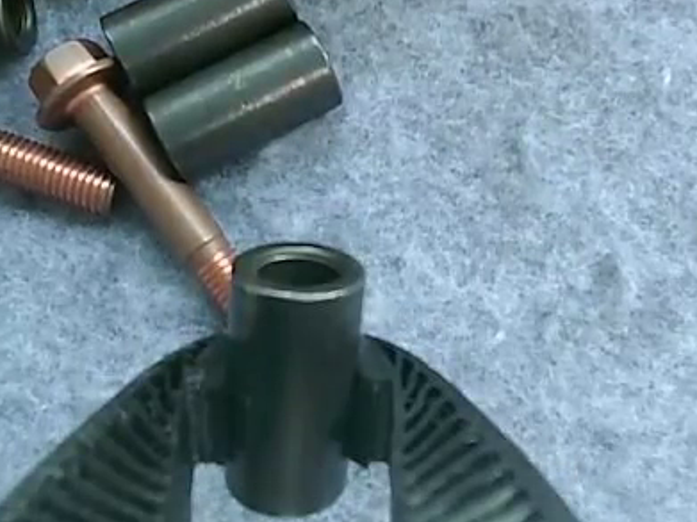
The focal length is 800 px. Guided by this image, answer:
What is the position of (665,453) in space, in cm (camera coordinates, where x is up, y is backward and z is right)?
(-3.6, -15.2, 6.0)

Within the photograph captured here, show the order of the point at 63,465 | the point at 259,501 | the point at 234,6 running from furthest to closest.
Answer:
the point at 234,6, the point at 259,501, the point at 63,465

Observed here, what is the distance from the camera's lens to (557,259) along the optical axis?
15.6 cm

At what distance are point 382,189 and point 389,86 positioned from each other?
0.070 ft

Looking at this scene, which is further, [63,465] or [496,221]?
[496,221]

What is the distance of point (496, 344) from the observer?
0.508 feet

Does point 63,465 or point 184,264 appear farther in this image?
point 184,264

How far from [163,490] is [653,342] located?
10.0cm

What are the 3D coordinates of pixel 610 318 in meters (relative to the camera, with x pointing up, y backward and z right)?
(-0.011, -0.155, 0.051)

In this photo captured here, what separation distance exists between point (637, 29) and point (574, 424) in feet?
0.263

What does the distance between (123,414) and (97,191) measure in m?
0.059

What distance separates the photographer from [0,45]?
151 mm

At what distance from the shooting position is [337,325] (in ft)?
0.366

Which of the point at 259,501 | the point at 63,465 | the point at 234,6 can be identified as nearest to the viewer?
the point at 63,465

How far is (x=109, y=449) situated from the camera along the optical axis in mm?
101

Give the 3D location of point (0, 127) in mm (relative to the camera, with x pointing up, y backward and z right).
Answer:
(27, -161, -69)

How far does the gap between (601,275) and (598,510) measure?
1.73 inches

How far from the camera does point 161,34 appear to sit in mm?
147

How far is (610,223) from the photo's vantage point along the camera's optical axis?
156 millimetres

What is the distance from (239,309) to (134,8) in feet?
0.227

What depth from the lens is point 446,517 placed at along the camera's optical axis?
9.2 centimetres

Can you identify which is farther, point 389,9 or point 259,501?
point 389,9

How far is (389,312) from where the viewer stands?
0.156m
